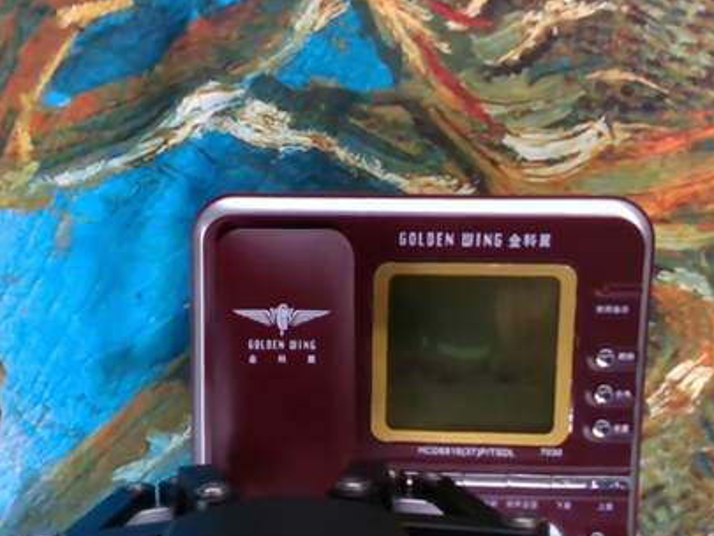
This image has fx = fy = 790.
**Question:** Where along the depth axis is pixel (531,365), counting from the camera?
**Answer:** About 30 cm

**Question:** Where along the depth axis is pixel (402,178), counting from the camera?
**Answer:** About 36 cm

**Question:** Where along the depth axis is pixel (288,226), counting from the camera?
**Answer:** About 29 cm

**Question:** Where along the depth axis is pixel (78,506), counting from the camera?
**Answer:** About 34 cm

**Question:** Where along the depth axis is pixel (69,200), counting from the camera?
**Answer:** About 35 cm

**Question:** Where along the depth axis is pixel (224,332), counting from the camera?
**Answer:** About 29 cm

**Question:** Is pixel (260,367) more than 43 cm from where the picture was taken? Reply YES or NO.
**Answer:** NO

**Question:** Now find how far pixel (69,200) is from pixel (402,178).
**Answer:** About 15 cm

